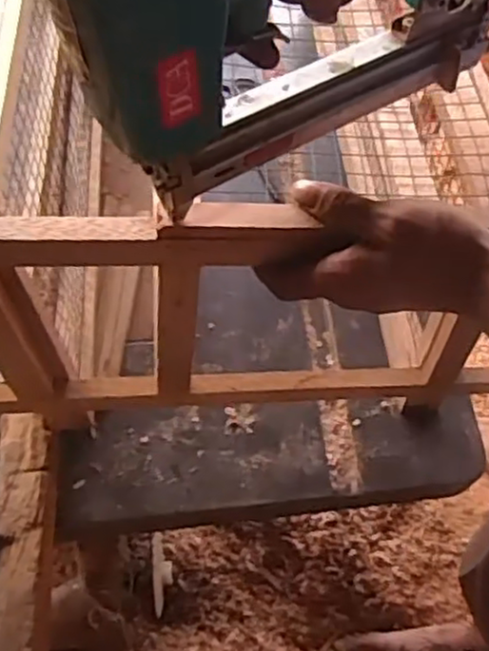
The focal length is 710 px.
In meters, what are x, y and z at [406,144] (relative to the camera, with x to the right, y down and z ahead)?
(0.102, -0.114, 0.430)

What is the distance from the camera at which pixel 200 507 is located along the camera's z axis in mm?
615

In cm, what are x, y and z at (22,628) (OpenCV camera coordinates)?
(-15.6, 21.2, 52.4)

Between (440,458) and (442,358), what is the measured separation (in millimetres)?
120

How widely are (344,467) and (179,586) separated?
699 millimetres

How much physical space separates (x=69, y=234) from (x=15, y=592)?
0.303 metres

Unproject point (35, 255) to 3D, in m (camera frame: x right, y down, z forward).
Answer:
(-0.109, -0.038, 0.373)

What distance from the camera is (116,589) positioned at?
42.69 inches

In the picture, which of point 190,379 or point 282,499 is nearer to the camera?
point 190,379

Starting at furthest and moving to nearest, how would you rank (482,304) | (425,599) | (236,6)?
(425,599)
(482,304)
(236,6)

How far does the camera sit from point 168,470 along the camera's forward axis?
0.634m

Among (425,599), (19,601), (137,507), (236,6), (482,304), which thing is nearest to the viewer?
(236,6)

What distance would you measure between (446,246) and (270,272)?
10.0cm

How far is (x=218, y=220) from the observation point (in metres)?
0.372

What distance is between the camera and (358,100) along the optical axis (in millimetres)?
357

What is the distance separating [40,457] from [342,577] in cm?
71.4

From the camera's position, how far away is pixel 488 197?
416 mm

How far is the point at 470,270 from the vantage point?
1.155 feet

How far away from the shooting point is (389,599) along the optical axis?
46.21 inches

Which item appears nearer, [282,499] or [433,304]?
[433,304]

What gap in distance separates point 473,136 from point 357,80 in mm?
125

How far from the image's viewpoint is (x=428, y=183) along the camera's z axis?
1.368 ft

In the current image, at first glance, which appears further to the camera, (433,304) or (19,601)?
(19,601)
